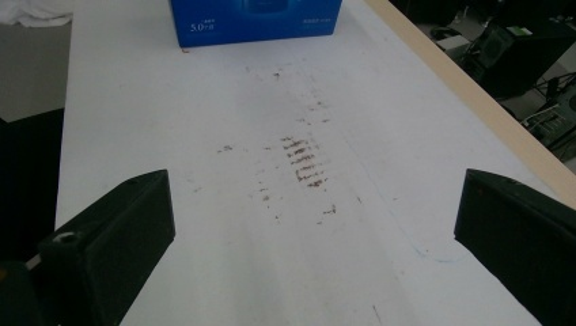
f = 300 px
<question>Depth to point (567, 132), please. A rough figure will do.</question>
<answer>1243 mm</answer>
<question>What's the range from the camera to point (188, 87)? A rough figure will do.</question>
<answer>371 mm</answer>
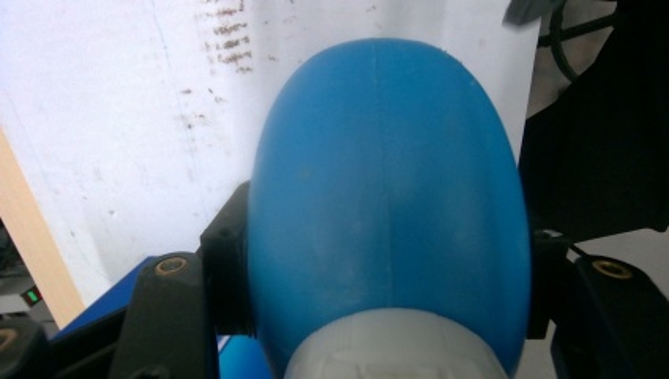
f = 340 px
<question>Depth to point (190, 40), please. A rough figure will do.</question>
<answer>283 mm</answer>
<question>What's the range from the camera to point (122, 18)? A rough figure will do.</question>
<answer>284 mm</answer>
